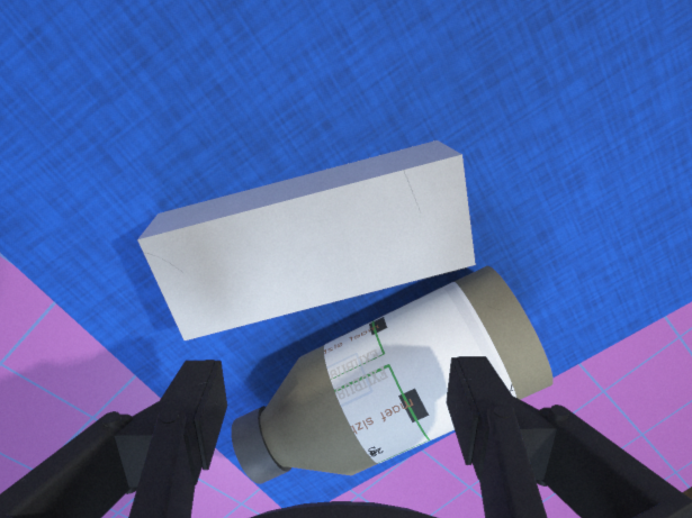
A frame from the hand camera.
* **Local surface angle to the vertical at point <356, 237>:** 90°
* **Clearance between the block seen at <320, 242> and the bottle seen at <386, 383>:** 0.8 centimeters
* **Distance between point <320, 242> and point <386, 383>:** 5.7 centimeters
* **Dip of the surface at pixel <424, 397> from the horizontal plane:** 17°
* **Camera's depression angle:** 67°
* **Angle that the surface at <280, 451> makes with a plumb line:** 56°
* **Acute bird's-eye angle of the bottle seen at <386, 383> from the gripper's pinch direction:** 26°
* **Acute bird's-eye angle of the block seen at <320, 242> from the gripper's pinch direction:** 13°
